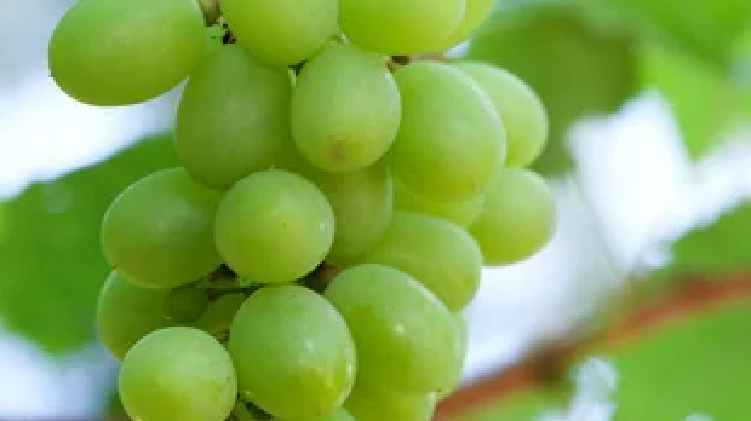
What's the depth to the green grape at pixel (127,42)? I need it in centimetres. 30.9cm
